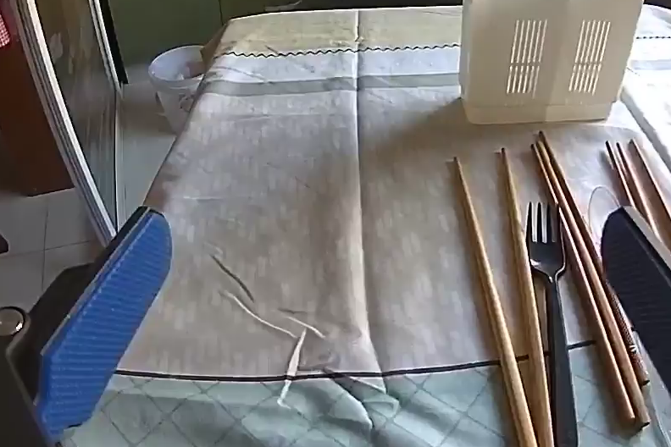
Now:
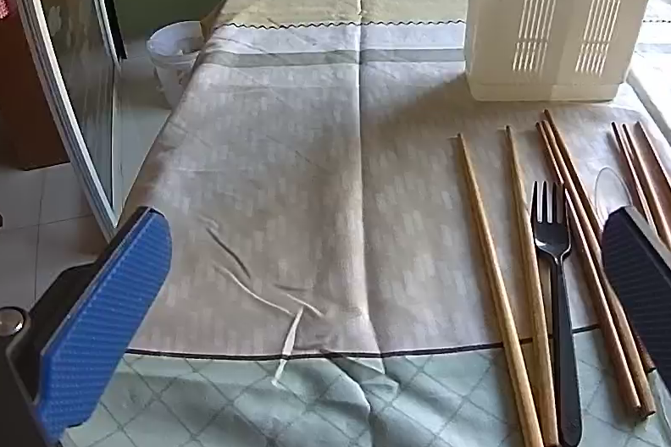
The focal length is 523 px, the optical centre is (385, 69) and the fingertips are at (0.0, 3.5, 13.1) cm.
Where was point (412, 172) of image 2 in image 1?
[409, 196]
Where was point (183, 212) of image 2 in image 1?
[188, 239]
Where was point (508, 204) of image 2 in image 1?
[504, 225]
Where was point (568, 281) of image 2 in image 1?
[563, 299]
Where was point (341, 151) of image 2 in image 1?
[340, 178]
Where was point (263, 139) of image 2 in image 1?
[264, 166]
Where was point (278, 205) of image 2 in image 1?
[280, 230]
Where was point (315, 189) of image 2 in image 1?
[316, 214]
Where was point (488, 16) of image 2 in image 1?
[481, 41]
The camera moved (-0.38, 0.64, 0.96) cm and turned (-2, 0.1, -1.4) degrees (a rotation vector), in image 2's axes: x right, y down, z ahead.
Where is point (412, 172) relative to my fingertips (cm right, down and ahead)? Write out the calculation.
In image 1: (409, 196)
Lens distortion: small
Without the rotation = (409, 196) rotated by (2, -0.1, 1.4) degrees = (405, 177)
Disparity in x = 405 − 412 = -7 px, too small to triangulate
Estimated depth ≈ 34.1 cm
Right of the camera = (x − centre x) × depth ÷ focal length = (412 − 385) × 34.1 ÷ 523 = 1.8 cm
Down from the camera = (y − centre y) × depth ÷ focal length = (172 − 69) × 34.1 ÷ 523 = 6.7 cm
From the fingertips = (right, down, depth) − fingertips = (1.8, 6.7, 34.1) − (0.0, 3.5, 13.1) = (1.8, 3.2, 21.0) cm
Is that point where the fingertips would close? no
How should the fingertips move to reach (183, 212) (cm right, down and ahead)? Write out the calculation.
In image 1: (188, 239)
Lens distortion: too large to triangulate
Estimated depth ≈ 30.0 cm
Right of the camera ≈ -12.6 cm
Down from the camera ≈ 8.9 cm
From the fingertips = (right, down, depth) − fingertips = (-12.6, 8.9, 30.0) − (0.0, 3.5, 13.1) = (-12.6, 5.4, 16.9) cm
Is that point where the fingertips would close? no
